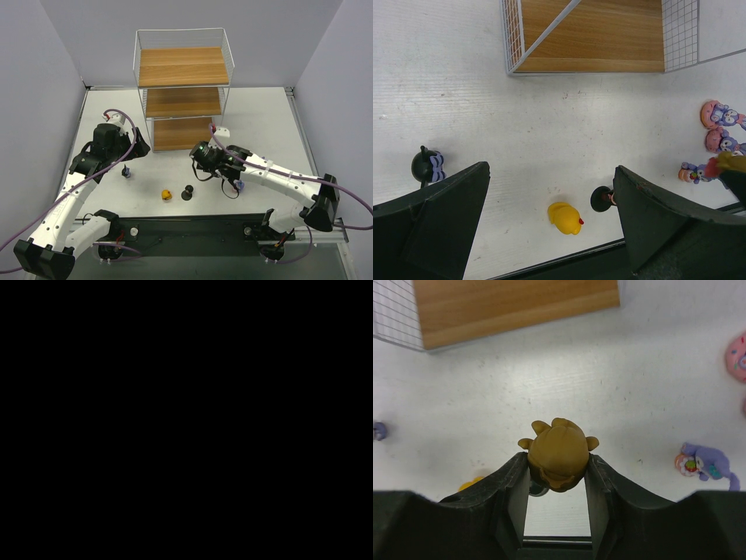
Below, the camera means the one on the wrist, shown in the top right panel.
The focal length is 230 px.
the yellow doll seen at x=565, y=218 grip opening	3.8cm
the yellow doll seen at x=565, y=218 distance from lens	33.0cm
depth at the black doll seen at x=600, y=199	40.4cm
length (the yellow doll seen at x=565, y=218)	6.2cm
